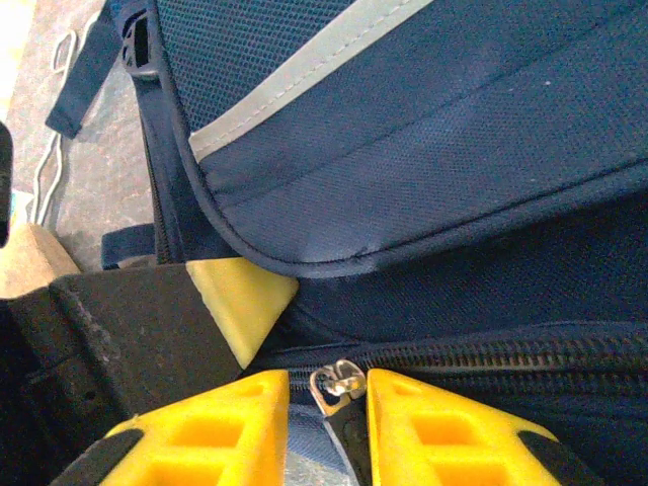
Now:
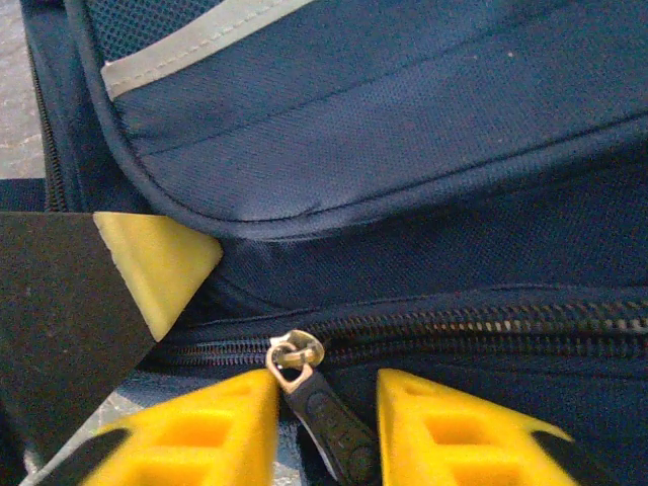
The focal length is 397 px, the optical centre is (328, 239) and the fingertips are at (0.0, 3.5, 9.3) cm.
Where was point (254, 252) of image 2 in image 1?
[324, 284]
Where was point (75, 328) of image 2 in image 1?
[178, 359]
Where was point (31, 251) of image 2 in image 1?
[143, 298]
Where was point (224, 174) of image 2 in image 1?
[287, 221]
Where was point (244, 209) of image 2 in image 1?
[305, 252]
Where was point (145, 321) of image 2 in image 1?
[232, 351]
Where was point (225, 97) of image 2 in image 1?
[284, 152]
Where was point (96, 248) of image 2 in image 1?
[190, 292]
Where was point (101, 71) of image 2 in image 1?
[189, 140]
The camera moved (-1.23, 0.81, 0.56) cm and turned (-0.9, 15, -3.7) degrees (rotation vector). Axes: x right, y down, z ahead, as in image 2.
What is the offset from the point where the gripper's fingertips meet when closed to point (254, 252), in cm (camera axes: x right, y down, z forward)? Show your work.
Match in image 1: (324, 284)
Lens distortion: small
Without the rotation = (324, 284) rotated by (0.9, -15, 3.7) degrees = (215, 275)
Shift in x = 215 − 254 = -39 px
Pixels from centre = 215 − 328 = -113 px
Depth = (focal length × move right − pixels from centre × move ahead) / shift = (397 × (-1.23) − (-113) × 0.56) / (-39) = (-488.31 − (-63.28)) / (-39) = -425.03 / (-39) = 10.9 cm
Right of the camera = (x − centre x) × depth / focal length = (254 − 328) × 10.9 / 397 = -2.0 cm
Down from the camera = (y − centre y) × depth / focal length = (252 − 239) × 10.9 / 397 = 0.4 cm
Offset = (right, down, depth) − fingertips = (-2.0, 0.4, 10.9) − (0.0, 3.5, 9.3) = (-2.0, -3.1, 1.6) cm
Between the fingers? no
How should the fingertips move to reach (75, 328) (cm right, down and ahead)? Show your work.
Match in image 1: (178, 359)
Lens distortion: small
Without the rotation = (178, 359) rotated by (0.9, -15, 3.7) degrees = (35, 355)
Shift in x = 35 − 75 = -40 px
Pixels from centre = 35 − 328 = -293 px
Depth = (focal length × move right − pixels from centre × move ahead) / shift = (397 × (-1.23) − (-293) × 0.56) / (-40) = (-488.31 − (-164.08)) / (-40) = -324.23 / (-40) = 8.1 cm
Right of the camera = (x − centre x) × depth / focal length = (75 − 328) × 8.1 / 397 = -5.2 cm
Down from the camera = (y − centre y) × depth / focal length = (328 − 239) × 8.1 / 397 = 1.8 cm
Offset = (right, down, depth) − fingertips = (-5.2, 1.8, 8.1) − (0.0, 3.5, 9.3) = (-5.2, -1.7, -1.2) cm
Between the fingers? no
